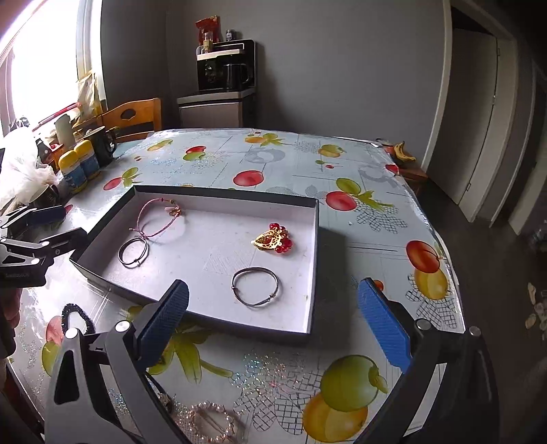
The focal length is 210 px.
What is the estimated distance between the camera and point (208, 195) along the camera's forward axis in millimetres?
282

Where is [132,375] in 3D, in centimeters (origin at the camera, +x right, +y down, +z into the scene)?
(-4.1, 4.5, 4.0)

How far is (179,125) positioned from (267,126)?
601mm

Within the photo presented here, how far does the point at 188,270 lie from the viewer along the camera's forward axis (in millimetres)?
221

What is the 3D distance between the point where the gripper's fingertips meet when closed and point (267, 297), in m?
0.079

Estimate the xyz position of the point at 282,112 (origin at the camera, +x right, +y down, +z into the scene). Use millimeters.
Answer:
(77, -751, 1272)

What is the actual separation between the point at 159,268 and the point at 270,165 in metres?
0.289

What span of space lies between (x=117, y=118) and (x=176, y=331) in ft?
3.201

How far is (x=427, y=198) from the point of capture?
5.333 ft

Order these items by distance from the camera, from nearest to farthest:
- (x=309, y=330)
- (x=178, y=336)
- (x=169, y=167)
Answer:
(x=309, y=330) → (x=178, y=336) → (x=169, y=167)

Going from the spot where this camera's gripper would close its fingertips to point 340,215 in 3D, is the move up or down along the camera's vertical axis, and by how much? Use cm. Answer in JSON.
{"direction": "up", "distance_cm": 4.9}

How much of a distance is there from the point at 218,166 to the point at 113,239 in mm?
252

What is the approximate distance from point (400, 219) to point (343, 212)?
0.099 m

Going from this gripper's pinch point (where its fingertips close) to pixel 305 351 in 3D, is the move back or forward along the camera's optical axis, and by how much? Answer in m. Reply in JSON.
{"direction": "forward", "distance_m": 0.030}

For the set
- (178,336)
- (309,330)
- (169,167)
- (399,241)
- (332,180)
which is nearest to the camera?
(309,330)

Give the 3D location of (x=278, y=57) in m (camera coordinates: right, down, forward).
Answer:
(0.047, -1.050, 1.024)

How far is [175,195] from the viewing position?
29.2cm

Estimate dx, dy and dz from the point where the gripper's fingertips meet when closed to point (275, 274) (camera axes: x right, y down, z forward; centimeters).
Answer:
(0.3, 1.6, 8.8)

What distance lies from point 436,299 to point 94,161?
0.771 metres

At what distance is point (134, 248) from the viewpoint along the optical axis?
24.3 centimetres

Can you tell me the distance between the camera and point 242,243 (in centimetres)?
25.2

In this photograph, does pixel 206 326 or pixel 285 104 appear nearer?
pixel 206 326

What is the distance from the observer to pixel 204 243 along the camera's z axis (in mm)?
252

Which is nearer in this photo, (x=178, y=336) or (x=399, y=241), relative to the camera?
(x=178, y=336)

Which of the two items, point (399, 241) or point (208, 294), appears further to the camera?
point (399, 241)

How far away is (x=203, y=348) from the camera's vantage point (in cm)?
15.9

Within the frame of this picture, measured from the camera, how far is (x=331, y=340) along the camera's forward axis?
0.543 ft
